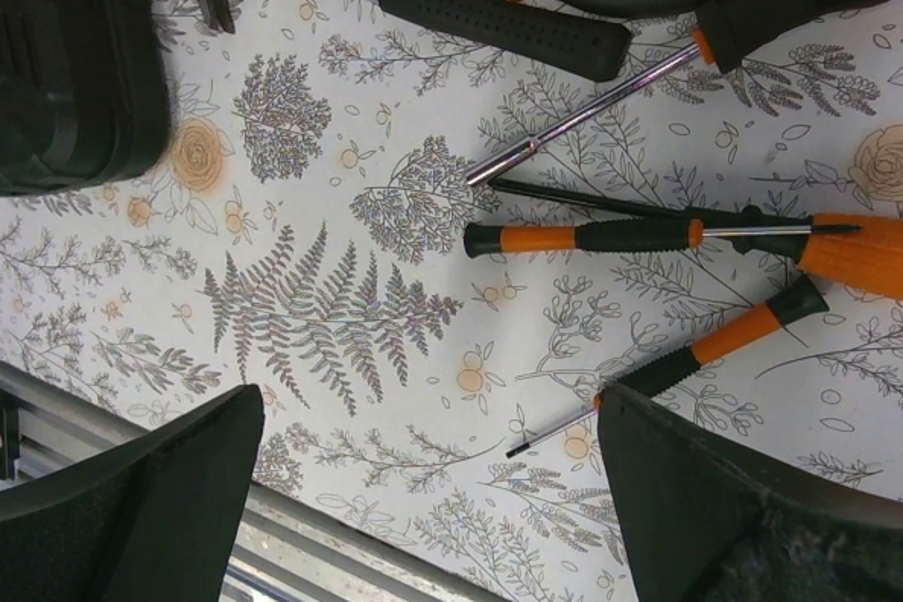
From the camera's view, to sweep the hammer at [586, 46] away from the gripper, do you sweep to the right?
Yes
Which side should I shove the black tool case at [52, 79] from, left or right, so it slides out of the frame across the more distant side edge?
Left
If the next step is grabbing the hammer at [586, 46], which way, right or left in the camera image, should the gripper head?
Right
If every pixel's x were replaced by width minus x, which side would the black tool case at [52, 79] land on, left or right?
Right
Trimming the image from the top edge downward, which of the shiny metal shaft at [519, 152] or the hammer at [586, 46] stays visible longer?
The shiny metal shaft
